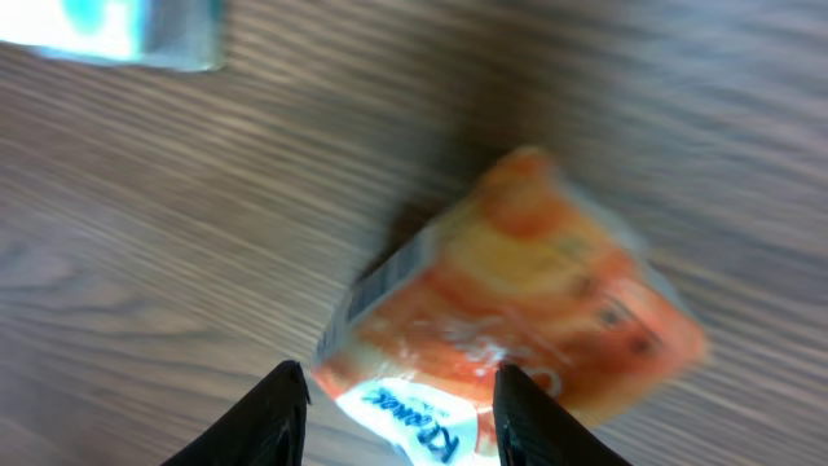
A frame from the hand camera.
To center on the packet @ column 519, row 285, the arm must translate right.
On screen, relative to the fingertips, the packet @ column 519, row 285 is higher.
